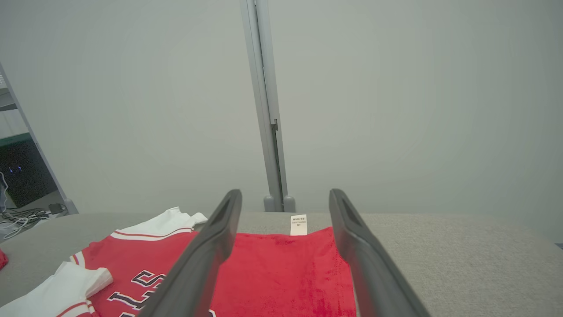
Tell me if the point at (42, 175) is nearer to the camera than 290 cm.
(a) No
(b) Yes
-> (b)
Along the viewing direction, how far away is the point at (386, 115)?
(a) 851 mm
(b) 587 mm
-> (b)
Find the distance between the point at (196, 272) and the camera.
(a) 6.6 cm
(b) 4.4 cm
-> (a)
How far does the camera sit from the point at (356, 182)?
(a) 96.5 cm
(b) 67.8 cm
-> (b)
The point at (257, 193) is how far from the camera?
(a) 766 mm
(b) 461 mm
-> (a)
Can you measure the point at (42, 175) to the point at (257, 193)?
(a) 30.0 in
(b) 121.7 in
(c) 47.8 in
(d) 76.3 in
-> (d)
